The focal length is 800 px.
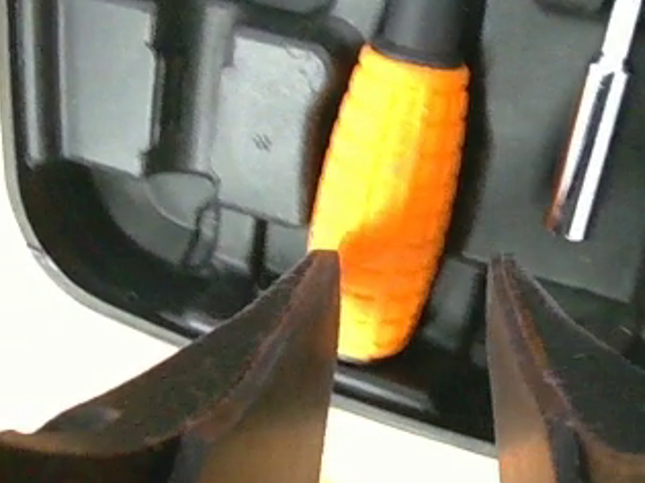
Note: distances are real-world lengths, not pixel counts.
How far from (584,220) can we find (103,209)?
11.0cm

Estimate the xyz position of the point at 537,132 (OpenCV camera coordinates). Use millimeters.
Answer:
(40, -20, 145)

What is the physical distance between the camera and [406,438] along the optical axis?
0.205 metres

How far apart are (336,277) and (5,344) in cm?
13.9

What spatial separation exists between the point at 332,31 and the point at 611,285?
0.237 feet

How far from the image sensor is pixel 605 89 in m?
0.131

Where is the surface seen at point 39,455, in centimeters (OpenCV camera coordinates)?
(-1.5, 1.1, 4.6)

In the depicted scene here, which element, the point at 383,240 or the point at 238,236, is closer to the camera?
the point at 383,240

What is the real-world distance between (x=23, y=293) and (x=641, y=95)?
178mm

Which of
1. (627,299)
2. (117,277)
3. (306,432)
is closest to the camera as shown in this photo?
(306,432)

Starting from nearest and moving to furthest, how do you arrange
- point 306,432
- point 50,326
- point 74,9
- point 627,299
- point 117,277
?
point 306,432 → point 627,299 → point 74,9 → point 117,277 → point 50,326

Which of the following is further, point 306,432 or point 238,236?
point 238,236

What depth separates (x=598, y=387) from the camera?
0.270 feet

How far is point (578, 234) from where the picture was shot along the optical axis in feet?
0.471

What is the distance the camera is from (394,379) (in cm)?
17.0

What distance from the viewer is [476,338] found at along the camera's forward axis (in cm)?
17.0

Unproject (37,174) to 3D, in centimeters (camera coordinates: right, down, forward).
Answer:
(-6.1, -1.5, 18.3)

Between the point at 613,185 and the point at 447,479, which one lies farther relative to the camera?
the point at 447,479

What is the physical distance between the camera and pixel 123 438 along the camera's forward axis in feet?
0.229

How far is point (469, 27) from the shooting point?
0.144 metres

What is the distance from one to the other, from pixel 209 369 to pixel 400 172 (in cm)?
6.4

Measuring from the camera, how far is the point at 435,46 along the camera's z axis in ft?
0.463
